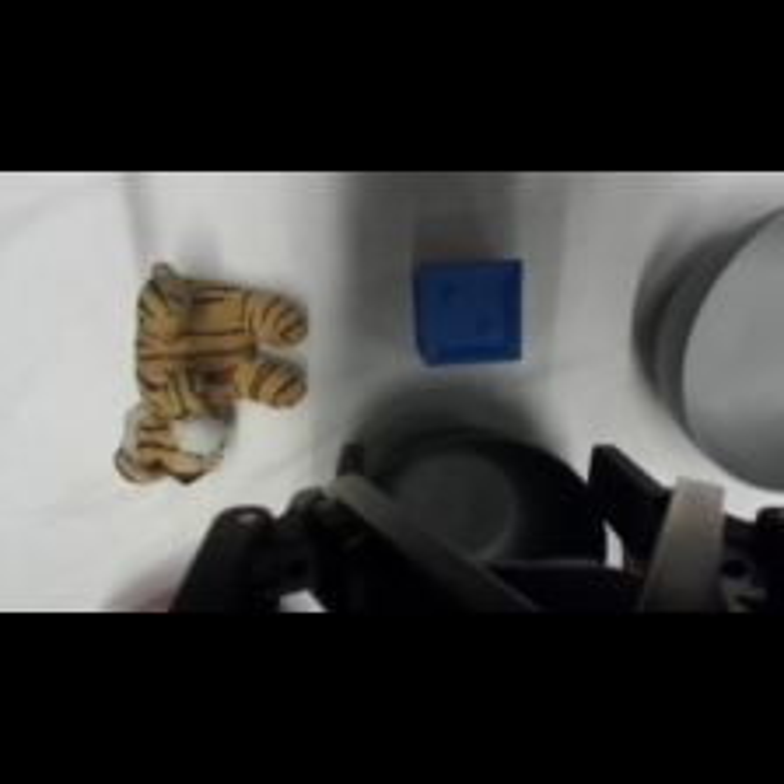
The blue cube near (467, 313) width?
5.6 cm

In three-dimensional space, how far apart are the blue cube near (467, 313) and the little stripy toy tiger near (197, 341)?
15.2 cm

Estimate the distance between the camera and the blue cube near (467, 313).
23.5 cm

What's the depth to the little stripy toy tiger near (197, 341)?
23.9 cm

